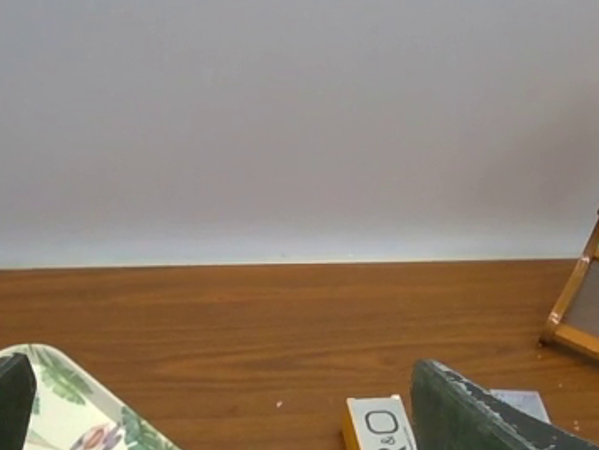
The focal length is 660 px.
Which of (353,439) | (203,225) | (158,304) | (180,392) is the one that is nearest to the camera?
(353,439)

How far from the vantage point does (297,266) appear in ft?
2.48

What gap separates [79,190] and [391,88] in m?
0.35

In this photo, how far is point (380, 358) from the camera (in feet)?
2.11

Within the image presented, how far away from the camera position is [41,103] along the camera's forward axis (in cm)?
64.9

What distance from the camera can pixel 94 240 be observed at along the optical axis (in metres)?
0.75

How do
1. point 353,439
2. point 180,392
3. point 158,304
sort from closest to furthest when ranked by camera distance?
point 353,439 < point 180,392 < point 158,304

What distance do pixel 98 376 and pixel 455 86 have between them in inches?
18.35

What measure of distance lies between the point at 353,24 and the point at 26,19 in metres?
0.31

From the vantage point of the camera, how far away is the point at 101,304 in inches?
26.41

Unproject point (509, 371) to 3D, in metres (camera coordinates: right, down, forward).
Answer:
(0.204, 0.144, 0.644)

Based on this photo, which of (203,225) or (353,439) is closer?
(353,439)

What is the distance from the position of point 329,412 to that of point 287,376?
5.5 cm

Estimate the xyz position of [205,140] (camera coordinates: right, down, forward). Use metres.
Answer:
(-0.101, -0.090, 0.699)

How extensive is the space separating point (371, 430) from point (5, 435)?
1.406 feet

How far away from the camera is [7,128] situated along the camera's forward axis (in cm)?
65.8

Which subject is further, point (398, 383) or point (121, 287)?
point (121, 287)

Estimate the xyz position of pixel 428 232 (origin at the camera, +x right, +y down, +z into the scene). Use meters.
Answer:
(0.156, 0.010, 0.810)

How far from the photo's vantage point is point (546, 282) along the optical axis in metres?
0.77

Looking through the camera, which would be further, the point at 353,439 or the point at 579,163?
the point at 579,163

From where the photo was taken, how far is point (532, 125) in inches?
29.40

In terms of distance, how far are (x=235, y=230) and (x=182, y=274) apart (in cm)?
8.5

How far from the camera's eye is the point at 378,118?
2.342ft
